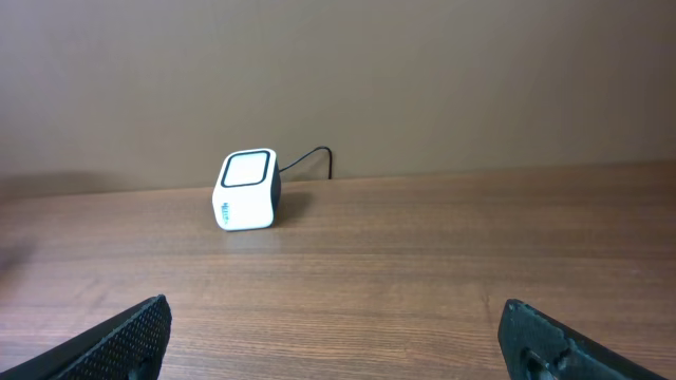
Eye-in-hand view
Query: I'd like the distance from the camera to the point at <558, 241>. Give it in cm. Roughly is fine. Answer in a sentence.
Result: As far as I can tell, the point at <558, 241> is 40 cm from the camera.
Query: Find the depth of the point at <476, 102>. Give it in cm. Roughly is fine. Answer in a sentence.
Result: The point at <476, 102> appears at a camera distance of 54 cm.
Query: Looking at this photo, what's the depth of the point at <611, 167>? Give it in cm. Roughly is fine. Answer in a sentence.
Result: The distance from the camera to the point at <611, 167> is 54 cm.
